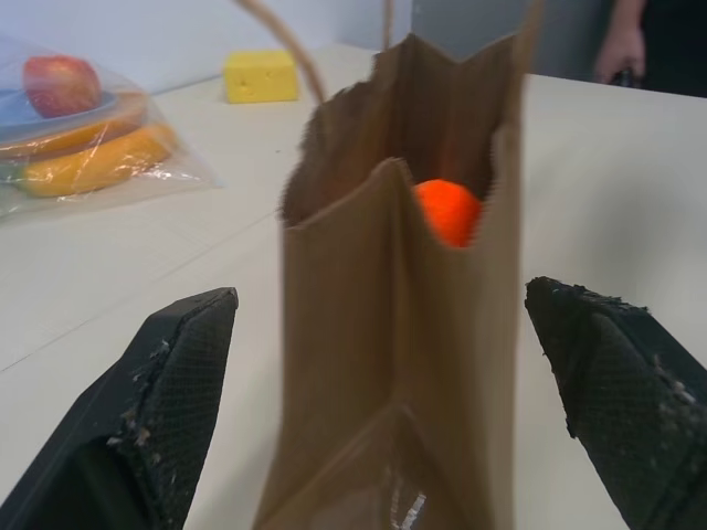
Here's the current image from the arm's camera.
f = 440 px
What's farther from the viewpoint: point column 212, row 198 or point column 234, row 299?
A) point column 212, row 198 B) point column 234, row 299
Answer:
A
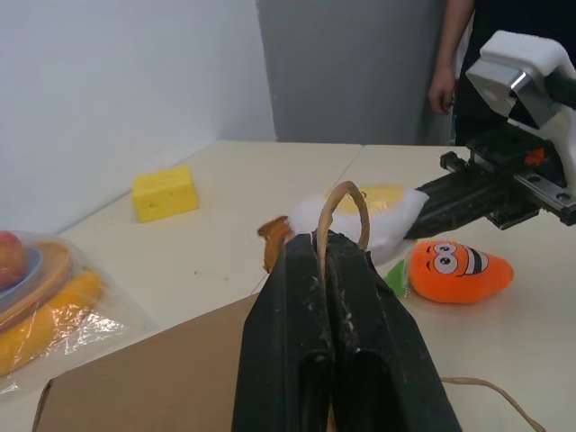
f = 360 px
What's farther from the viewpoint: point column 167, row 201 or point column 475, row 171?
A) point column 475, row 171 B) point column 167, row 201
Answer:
B
